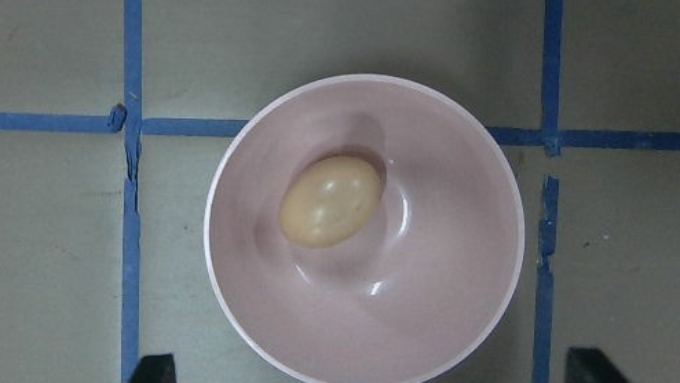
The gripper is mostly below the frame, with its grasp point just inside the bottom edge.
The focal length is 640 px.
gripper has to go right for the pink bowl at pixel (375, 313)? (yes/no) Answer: Yes.
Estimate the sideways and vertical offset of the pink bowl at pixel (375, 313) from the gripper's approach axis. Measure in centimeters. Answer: Right 2.0 cm, down 5.7 cm.
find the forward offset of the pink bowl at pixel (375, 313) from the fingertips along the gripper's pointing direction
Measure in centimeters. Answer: Roughly 18.4 cm.
